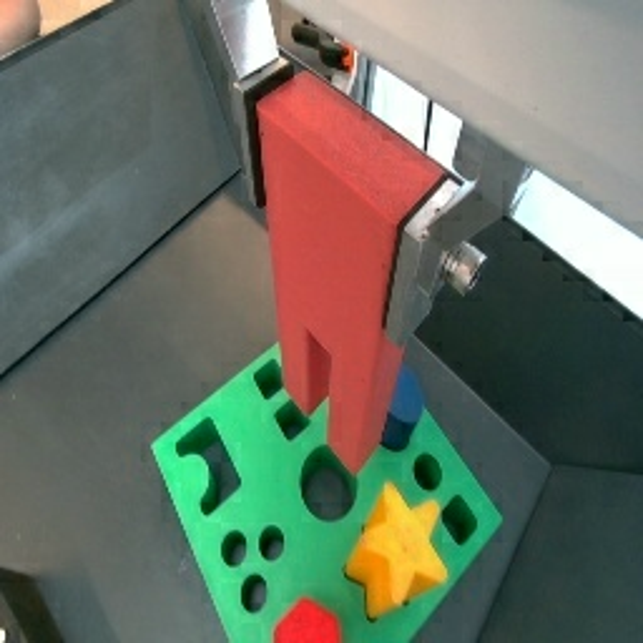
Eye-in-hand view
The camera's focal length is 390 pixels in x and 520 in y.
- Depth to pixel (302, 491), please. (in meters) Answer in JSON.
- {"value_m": 0.389}
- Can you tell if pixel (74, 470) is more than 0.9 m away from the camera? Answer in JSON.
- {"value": false}
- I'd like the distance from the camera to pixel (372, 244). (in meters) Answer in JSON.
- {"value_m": 0.119}
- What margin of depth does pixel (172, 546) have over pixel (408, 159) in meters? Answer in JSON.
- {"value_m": 0.255}
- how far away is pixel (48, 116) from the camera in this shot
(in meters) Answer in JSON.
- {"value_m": 0.454}
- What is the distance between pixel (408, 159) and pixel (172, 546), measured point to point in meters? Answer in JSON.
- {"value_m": 0.363}
